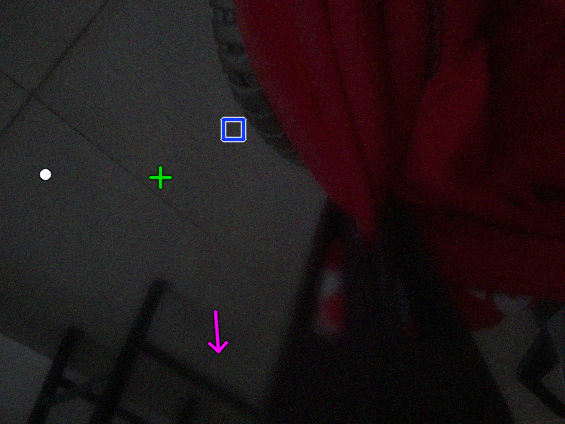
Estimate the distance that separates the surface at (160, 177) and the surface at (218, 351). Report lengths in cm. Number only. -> 52.9
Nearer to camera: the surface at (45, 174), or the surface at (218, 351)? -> surface at (45, 174)
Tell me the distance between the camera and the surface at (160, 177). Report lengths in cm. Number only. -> 71.1
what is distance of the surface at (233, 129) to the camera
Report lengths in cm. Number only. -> 61.9
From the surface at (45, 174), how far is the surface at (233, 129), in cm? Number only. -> 34.7
